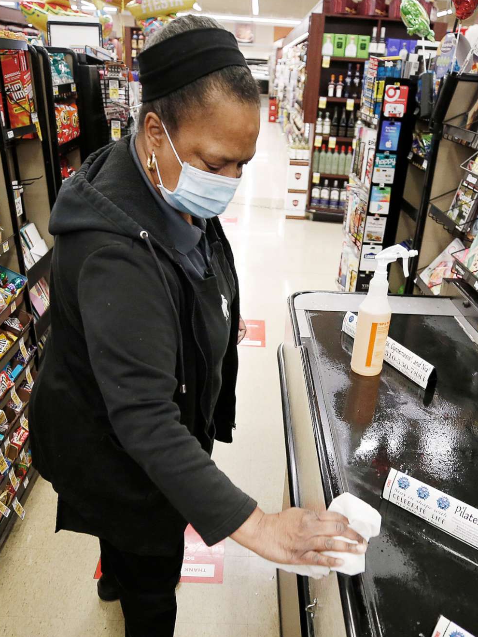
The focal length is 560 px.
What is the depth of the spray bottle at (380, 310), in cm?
164.5
